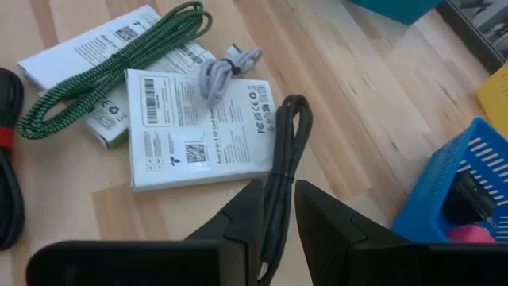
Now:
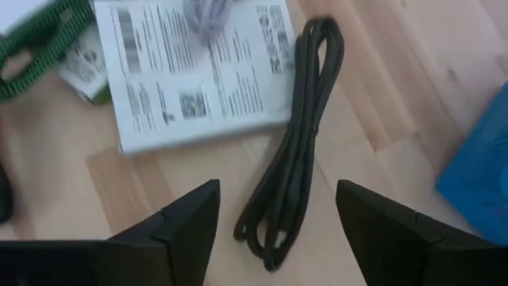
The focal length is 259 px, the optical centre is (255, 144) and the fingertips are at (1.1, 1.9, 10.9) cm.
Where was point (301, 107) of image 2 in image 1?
[280, 160]
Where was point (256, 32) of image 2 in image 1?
[247, 103]
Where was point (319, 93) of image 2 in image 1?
[294, 151]
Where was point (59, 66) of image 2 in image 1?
[87, 115]
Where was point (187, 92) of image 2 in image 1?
[192, 143]
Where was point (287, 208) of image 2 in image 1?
[269, 243]
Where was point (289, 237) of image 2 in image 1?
[270, 268]
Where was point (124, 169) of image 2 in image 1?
[126, 206]
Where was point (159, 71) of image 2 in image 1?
[171, 125]
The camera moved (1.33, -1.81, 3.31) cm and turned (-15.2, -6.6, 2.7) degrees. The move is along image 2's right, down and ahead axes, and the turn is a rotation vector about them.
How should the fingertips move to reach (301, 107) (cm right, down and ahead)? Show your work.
In image 1: (280, 160)
Lens distortion: small
With the camera's turn undone = (280, 160) rotated by (15.2, 6.6, -2.7) degrees = (311, 88)
Parallax in y = 88 - 107 = -19 px
Pixels from centre = 88 - 144 = -56 px
Depth = (focal length * move down - pixels from centre * move ahead) / parallax = (259 * (-1.81) - (-56) * 3.31) / (-19) = (-468.79 - (-185.36)) / (-19) = -283.43 / (-19) = 14.9 cm
Right of the camera = (x - centre x) * depth / focal length = (301 - 255) * 14.9 / 259 = 2.6 cm
Down from the camera = (y - centre y) * depth / focal length = (107 - 144) * 14.9 / 259 = -2.1 cm
Offset = (right, down, depth) - fingertips = (2.6, -2.1, 14.9) - (1.1, 1.9, 10.9) = (1.5, -4.0, 4.0) cm
Would the fingertips close on that exact spot? no
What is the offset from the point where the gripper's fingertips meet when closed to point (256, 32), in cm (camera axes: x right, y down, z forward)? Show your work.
In image 1: (247, 103)
Lens distortion: small
With the camera's turn undone = (247, 103) rotated by (15.2, 6.6, -2.7) degrees = (274, 27)
Parallax in x = 274 - 256 = 18 px
Pixels from centre = 274 - 255 = 19 px
Depth = (focal length * move right - pixels from centre * move ahead) / parallax = (259 * 1.33 - 19 * 3.31) / 18 = (344.47 - 62.89) / 18 = 281.58 / 18 = 15.6 cm
Right of the camera = (x - centre x) * depth / focal length = (256 - 255) * 15.6 / 259 = 0.1 cm
Down from the camera = (y - centre y) * depth / focal length = (32 - 144) * 15.6 / 259 = -6.7 cm
Offset = (right, down, depth) - fingertips = (0.1, -6.7, 15.6) - (1.1, 1.9, 10.9) = (-1.0, -8.6, 4.7) cm
Would the fingertips close on that exact spot? no
